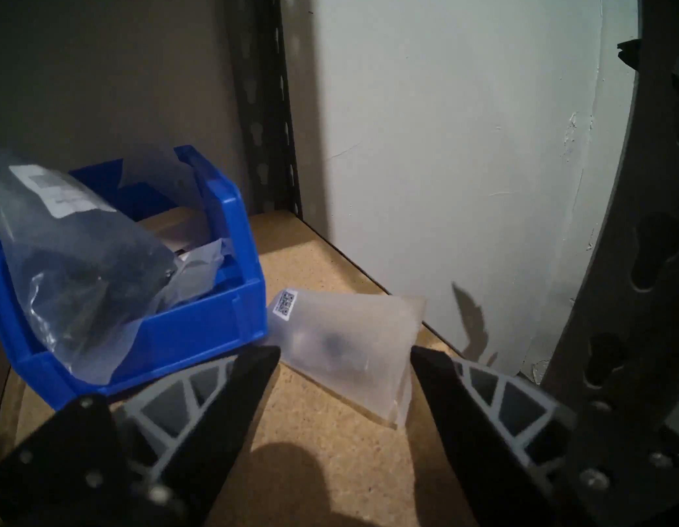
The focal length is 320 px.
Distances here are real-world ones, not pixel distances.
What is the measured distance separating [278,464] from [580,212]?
0.780 m

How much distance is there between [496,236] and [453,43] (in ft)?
1.097

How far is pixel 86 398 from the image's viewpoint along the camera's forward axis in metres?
0.066

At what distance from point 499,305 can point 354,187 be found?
48.2cm

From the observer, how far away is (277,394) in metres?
0.129

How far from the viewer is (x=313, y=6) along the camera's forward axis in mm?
275

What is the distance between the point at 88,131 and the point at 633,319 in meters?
0.356

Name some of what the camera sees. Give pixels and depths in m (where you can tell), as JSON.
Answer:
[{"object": "frosted bag", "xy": [350, 329]}, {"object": "case", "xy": [183, 334], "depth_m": 0.126}]

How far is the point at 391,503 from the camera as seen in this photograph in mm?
90

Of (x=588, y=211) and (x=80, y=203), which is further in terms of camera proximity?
(x=588, y=211)

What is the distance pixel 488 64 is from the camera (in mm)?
394

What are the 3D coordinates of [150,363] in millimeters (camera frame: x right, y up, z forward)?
(-78, -41, 124)

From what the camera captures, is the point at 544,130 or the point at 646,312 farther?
the point at 544,130

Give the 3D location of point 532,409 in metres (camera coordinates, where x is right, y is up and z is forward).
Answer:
(0.048, -0.036, 0.072)

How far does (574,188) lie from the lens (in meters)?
0.626

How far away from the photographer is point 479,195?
49.5cm

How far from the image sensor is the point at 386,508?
8.9 centimetres

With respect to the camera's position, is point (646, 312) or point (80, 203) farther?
point (80, 203)
